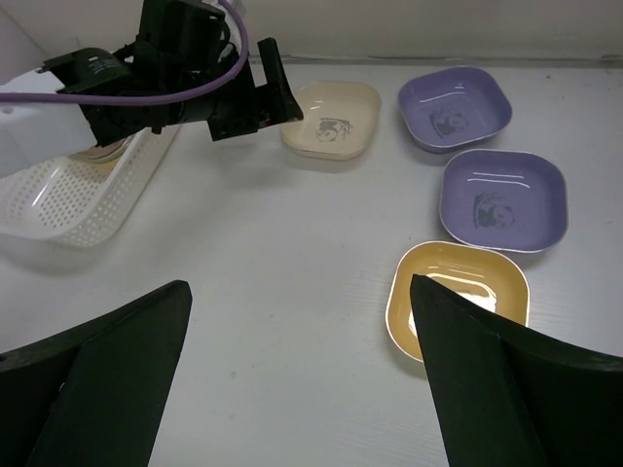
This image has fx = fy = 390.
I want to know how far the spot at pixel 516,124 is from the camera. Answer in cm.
54.9 centimeters
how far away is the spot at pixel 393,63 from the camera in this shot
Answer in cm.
65.0 centimeters
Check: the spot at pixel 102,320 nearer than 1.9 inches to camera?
No
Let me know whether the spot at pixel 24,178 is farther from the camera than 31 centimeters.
Yes
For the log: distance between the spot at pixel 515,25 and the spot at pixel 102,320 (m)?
0.692 meters
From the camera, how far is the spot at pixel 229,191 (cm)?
58.6 centimeters
